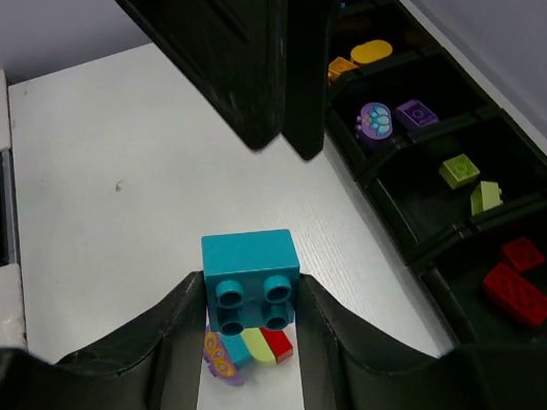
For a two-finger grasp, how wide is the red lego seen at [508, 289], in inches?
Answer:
1.5 inches.
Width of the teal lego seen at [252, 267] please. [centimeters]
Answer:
3.0 centimeters.
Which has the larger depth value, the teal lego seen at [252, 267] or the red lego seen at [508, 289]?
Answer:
The red lego.
